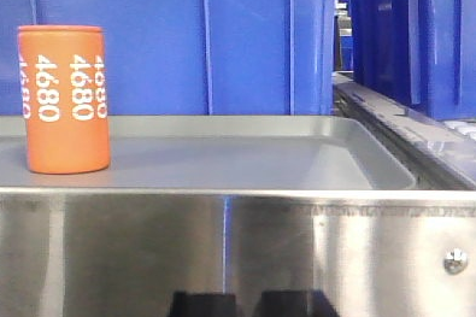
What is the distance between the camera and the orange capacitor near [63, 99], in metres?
0.327
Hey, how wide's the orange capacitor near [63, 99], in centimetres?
4.5
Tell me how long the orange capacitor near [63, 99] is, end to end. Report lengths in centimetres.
8.2
